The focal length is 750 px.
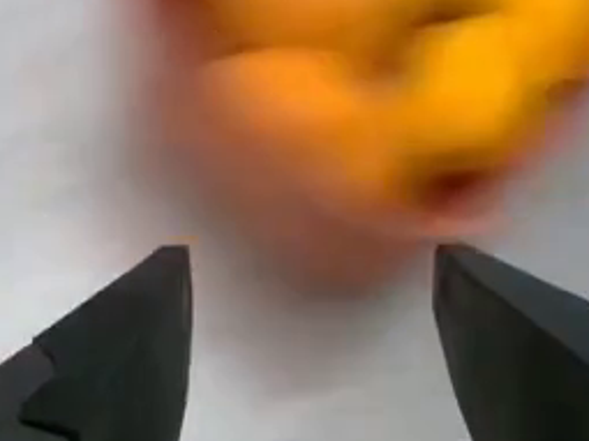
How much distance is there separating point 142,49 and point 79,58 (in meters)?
0.025

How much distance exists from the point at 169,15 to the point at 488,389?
0.154 meters

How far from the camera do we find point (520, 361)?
0.082 metres

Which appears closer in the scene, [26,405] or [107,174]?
[26,405]

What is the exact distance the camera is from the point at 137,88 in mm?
282

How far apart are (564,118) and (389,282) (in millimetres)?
86

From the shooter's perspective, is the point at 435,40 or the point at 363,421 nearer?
the point at 363,421

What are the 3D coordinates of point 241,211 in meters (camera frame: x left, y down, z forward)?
(0.019, -0.004, 0.265)

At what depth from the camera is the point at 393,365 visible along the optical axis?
25.8 cm

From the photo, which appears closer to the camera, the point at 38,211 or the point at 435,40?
the point at 38,211

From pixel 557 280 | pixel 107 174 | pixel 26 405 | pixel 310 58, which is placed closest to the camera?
pixel 26 405

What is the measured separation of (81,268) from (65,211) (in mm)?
22

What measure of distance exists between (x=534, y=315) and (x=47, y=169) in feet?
0.689

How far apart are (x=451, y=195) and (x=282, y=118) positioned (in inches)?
3.05

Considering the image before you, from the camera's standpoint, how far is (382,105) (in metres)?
0.239

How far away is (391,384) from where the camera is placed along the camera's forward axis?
0.835ft

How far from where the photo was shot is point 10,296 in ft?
0.771

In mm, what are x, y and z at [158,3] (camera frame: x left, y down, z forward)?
(40, -63, 212)

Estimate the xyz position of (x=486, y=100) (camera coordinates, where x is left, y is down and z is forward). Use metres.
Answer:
(-0.065, -0.041, 0.258)

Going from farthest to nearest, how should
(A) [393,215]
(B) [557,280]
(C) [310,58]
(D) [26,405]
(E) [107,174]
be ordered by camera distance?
(B) [557,280] → (E) [107,174] → (C) [310,58] → (A) [393,215] → (D) [26,405]

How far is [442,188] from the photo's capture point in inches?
10.62

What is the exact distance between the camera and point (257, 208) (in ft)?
0.828

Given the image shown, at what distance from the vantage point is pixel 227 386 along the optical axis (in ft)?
0.788
